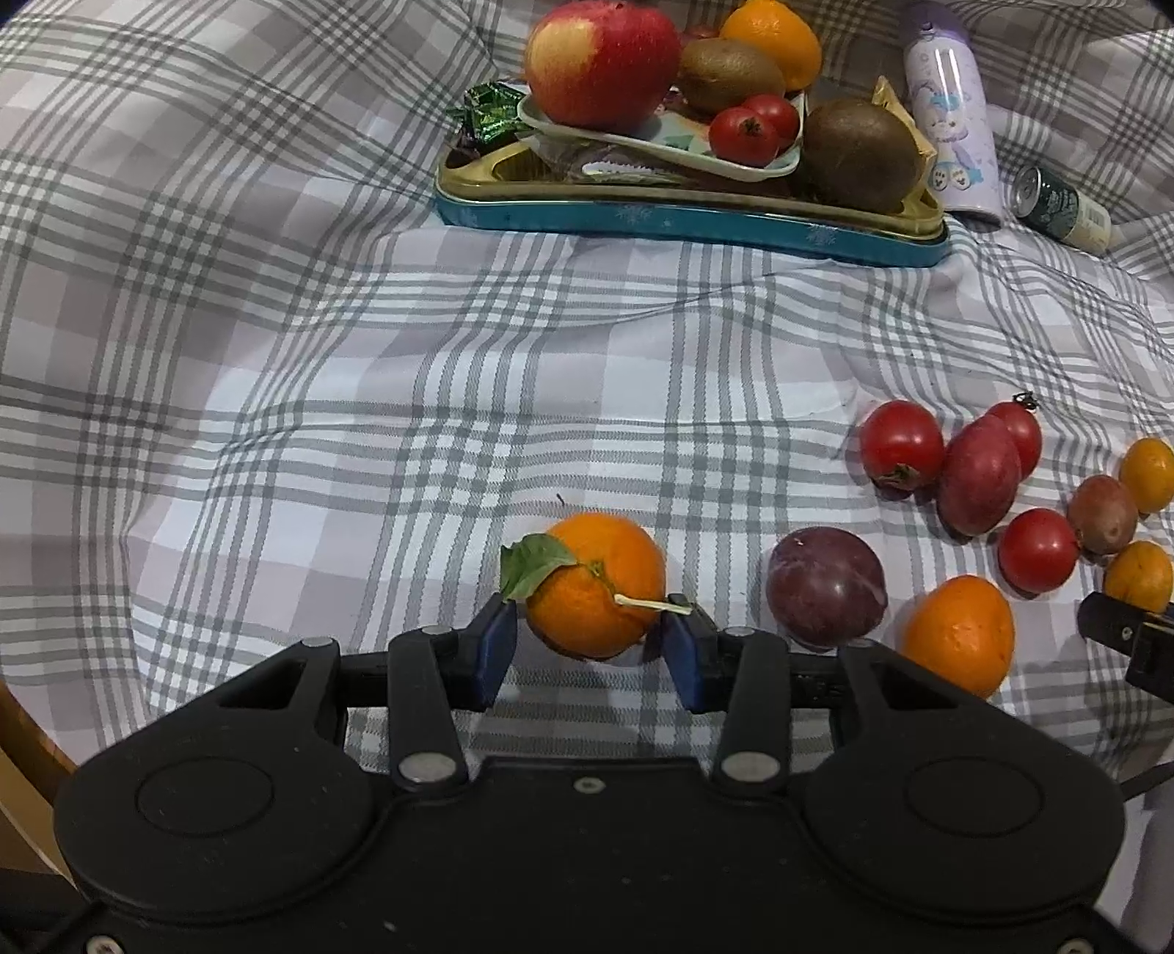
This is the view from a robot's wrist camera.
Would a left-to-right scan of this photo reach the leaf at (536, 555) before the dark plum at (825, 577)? yes
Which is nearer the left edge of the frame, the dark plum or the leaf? the leaf
